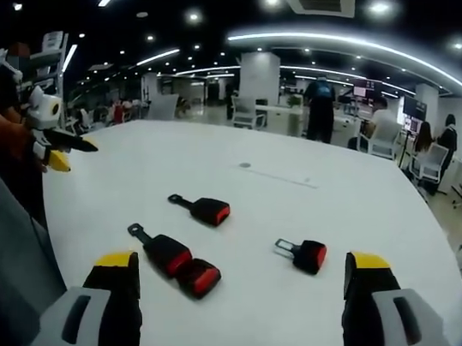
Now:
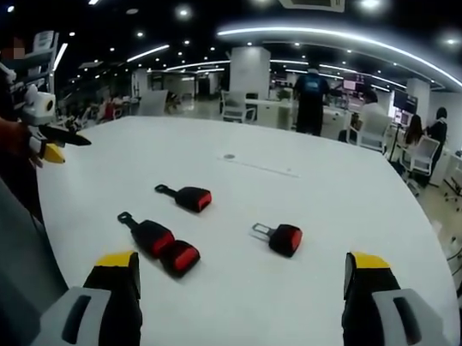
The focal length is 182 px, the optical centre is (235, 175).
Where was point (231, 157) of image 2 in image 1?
[246, 165]
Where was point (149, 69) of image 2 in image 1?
[159, 73]
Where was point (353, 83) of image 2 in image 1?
[363, 89]
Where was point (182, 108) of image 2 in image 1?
[191, 113]
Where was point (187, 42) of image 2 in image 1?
[197, 47]
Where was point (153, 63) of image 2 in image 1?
[162, 67]
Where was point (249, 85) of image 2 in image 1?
[258, 91]
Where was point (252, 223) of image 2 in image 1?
[274, 238]
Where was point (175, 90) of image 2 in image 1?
[184, 95]
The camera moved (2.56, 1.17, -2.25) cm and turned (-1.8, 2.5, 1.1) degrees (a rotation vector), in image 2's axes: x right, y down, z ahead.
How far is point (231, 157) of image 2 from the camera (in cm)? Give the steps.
Match in image 1: (246, 165)
Lens distortion: small
Corrected for the turn = (246, 165) rotated by (1.8, -2.5, -1.1) degrees = (238, 159)
Shift in x = 238 - 231 = 7 px, too small to triangulate
Estimated depth: about 65.3 cm
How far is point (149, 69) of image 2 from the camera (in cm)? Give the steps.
Match in image 1: (159, 73)
Lens distortion: too large to triangulate
Estimated depth: about 533.1 cm
